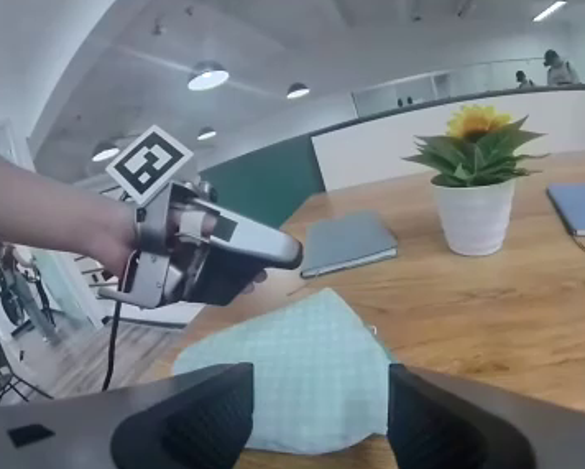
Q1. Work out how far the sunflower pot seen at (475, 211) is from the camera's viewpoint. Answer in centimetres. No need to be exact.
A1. 24cm

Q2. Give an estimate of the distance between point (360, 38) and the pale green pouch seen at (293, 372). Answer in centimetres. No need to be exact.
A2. 575cm

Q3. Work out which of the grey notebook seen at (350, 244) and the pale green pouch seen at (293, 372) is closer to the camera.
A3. the pale green pouch

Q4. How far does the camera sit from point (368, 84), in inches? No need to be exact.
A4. 175in

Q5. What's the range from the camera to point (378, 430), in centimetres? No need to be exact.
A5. 12cm

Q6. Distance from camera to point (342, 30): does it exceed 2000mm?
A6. yes

